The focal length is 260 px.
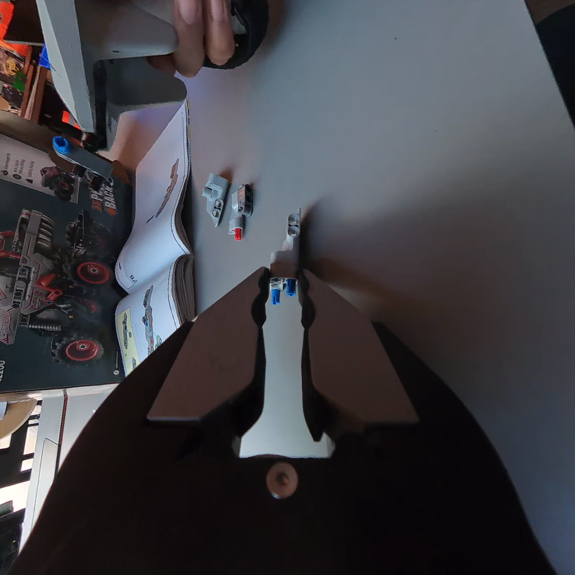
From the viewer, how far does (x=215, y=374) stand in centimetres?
7.4

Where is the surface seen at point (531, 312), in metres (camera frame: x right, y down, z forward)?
(0.083, 0.009, 0.091)

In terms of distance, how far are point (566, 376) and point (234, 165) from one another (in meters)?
0.230

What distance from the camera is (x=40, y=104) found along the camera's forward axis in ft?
5.015

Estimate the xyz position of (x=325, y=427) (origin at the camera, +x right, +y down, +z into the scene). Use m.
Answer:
(0.010, 0.039, 0.072)

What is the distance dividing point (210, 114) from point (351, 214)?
8.09 inches

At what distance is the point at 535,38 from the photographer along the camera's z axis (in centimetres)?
10.5

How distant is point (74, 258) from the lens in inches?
11.08

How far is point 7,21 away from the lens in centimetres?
319.2

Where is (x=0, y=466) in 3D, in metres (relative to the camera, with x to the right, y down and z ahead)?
(-1.336, 0.835, 1.182)

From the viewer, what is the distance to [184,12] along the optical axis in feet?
0.535

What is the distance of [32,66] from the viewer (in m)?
3.390

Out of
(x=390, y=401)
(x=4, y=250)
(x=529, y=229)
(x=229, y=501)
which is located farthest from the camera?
(x=4, y=250)

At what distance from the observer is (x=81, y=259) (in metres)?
0.285

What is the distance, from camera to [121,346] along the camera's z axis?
0.906 ft

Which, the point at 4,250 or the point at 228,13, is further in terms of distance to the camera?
the point at 4,250

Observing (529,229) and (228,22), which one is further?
(228,22)

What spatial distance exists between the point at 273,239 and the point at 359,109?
0.087 meters

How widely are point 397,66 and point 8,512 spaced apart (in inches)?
98.93

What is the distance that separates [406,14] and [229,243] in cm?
16.5

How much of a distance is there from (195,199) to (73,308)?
16.6cm

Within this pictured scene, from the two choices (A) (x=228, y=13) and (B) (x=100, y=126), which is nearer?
(B) (x=100, y=126)

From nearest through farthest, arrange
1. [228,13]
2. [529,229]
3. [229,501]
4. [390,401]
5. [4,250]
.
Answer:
[229,501], [390,401], [529,229], [228,13], [4,250]
